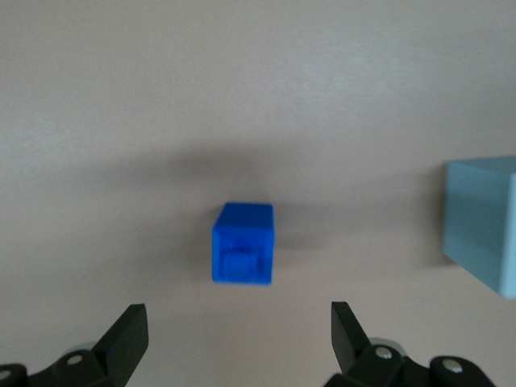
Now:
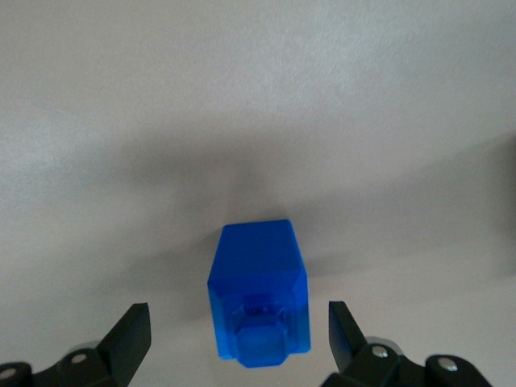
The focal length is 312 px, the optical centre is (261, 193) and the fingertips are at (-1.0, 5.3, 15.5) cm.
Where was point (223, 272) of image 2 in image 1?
[223, 224]
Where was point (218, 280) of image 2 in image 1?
[219, 227]
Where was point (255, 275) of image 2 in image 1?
[242, 229]
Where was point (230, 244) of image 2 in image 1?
[229, 212]
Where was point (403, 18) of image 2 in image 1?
[364, 80]
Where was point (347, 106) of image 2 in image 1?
[321, 132]
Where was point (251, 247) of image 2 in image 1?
[242, 216]
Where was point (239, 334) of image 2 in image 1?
[227, 259]
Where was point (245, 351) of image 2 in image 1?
[230, 271]
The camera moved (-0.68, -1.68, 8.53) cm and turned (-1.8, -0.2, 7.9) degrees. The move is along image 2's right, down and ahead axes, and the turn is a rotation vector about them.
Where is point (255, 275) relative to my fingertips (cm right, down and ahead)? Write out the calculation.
In image 1: (242, 229)
Lens distortion: small
With the camera's turn undone = (242, 229) rotated by (1.8, 0.2, -7.9) degrees = (248, 221)
Shift in y = 221 - 275 = -54 px
Pixels from centre = 221 - 193 = 28 px
Depth = (focal length * move down - pixels from centre * move ahead) / shift = (312 * (-1.68) - 28 * 8.53) / (-54) = (-524.16 - 238.84) / (-54) = -763 / (-54) = 14.1 cm
Right of the camera = (x - centre x) * depth / focal length = (255 - 261) * 14.1 / 312 = -0.3 cm
Down from the camera = (y - centre y) * depth / focal length = (275 - 193) * 14.1 / 312 = 3.7 cm
From the fingertips = (right, down, depth) - fingertips = (-0.3, 3.7, 14.1) - (-1.0, 5.3, 15.5) = (0.7, -1.6, -1.4) cm
Would the fingertips close on that exact spot? maybe
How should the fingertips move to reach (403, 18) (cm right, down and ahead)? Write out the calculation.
In image 1: (364, 80)
Lens distortion: small
With the camera's turn undone = (364, 80) rotated by (1.8, 0.2, -7.9) degrees = (349, 55)
Shift in x = 349 - 403 = -54 px
Pixels from centre = 349 - 261 = 88 px
Depth = (focal length * move right - pixels from centre * move ahead) / shift = (312 * (-0.68) - 88 * 8.53) / (-54) = (-212.16 - 750.64) / (-54) = -962.8 / (-54) = 17.8 cm
Right of the camera ≈ 8.2 cm
Down from the camera ≈ -10.1 cm
From the fingertips = (right, down, depth) - fingertips = (8.2, -10.1, 17.8) - (-1.0, 5.3, 15.5) = (9.2, -15.4, 2.3) cm
Would the fingertips close on that exact spot? no
